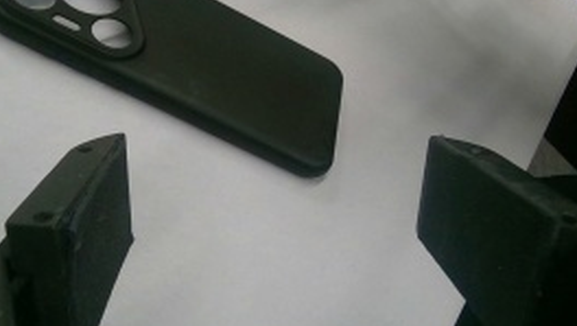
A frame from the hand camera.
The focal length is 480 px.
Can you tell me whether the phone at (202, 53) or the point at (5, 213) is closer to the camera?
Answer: point at (5, 213)
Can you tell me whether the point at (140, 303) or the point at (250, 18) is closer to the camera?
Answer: point at (140, 303)
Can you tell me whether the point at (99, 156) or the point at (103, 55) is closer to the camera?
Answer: point at (99, 156)
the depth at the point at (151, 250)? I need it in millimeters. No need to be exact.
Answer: 170
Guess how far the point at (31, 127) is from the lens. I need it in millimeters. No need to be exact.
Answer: 169
